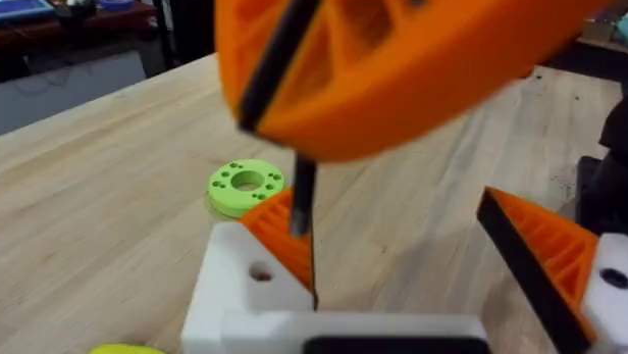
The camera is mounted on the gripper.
### Say whether the point at x=33, y=160 sits closer to the lens than the point at x=249, y=193 does.
no

### Is the point at x=110, y=130 in front of the point at x=16, y=282, as seen from the camera?
no

### Camera-to-point at x=447, y=147 range in mm?
about 552 mm

### What is the depth value of the point at x=223, y=106 in mm?
about 617 mm

### What's the z-distance of the point at x=337, y=260 from the camera in mm?
about 370 mm

### How much distance lies between the point at x=223, y=106 and the point at x=447, y=147, point to point in mm?
about 360 mm

